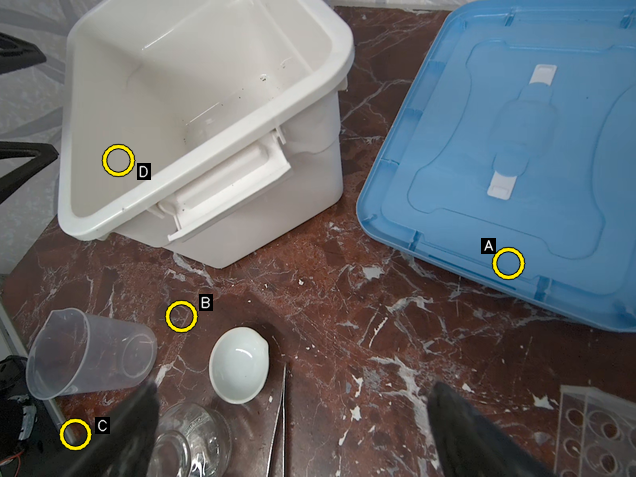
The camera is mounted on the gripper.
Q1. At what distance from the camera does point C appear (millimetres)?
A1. 292 millimetres

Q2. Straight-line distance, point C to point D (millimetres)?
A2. 312 millimetres

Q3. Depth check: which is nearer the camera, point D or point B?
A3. point D

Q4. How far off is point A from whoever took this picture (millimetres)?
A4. 262 millimetres

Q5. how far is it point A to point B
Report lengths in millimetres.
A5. 353 millimetres

